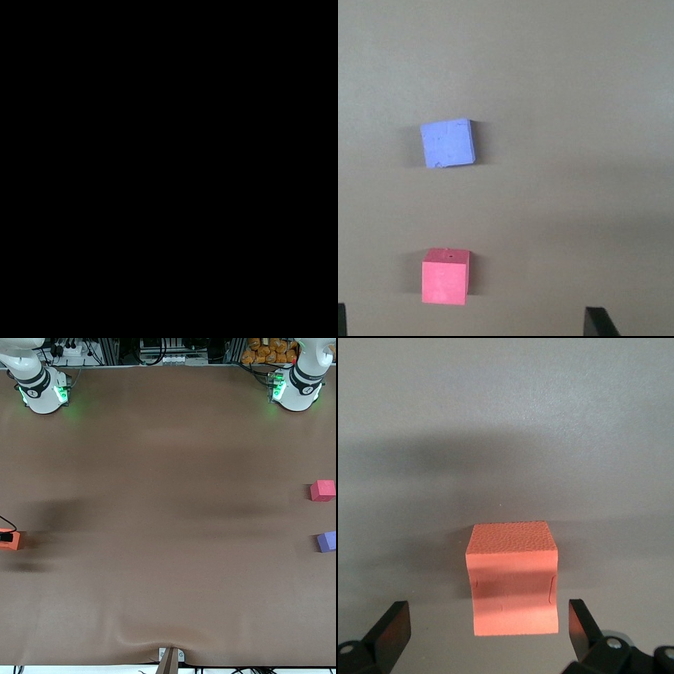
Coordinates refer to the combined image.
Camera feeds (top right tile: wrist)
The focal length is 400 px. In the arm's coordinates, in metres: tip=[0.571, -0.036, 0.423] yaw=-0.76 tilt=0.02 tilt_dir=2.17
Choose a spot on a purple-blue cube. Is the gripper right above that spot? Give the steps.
Purple-blue cube: at (447, 143)
Spot straight below the gripper: (490, 195)
Gap right in the image ≈ -0.053 m
Gap up in the image ≈ 0.077 m
Image right, in the arm's axes = (cos(yaw), sin(yaw)) = (cos(-0.76), sin(-0.76)) = (0.725, -0.689)
Image up, in the arm's axes = (-sin(yaw), cos(yaw)) = (0.689, 0.725)
Move = gap right × image right + gap up × image up = -0.053 × (0.725, -0.689) + 0.077 × (0.689, 0.725) = (0.015, 0.092) m
New position = tip + move = (0.571, -0.036) + (0.015, 0.092) = (0.586, 0.056) m
Distance to move = √(0.015² + 0.092²) = 0.093 m
Lined up (within 0.02 m)? 0.093 ≥ 0.02, so no
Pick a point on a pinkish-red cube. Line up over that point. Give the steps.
Pinkish-red cube: at (444, 278)
Spot straight below the gripper: (490, 195)
Gap right in the image ≈ -0.064 m
Gap up in the image ≈ -0.107 m
Image right, in the arm's axes = (cos(yaw), sin(yaw)) = (cos(-0.76), sin(-0.76)) = (0.725, -0.689)
Image up, in the arm's axes = (-sin(yaw), cos(yaw)) = (0.689, 0.725)
Move = gap right × image right + gap up × image up = -0.064 × (0.725, -0.689) + (-0.107) × (0.689, 0.725) = (-0.120, -0.033) m
New position = tip + move = (0.571, -0.036) + (-0.120, -0.033) = (0.451, -0.069) m
Distance to move = √((-0.120)² + (-0.033)²) = 0.124 m
Lined up before the move (within 0.02 m)? 0.124 ≥ 0.02, so no
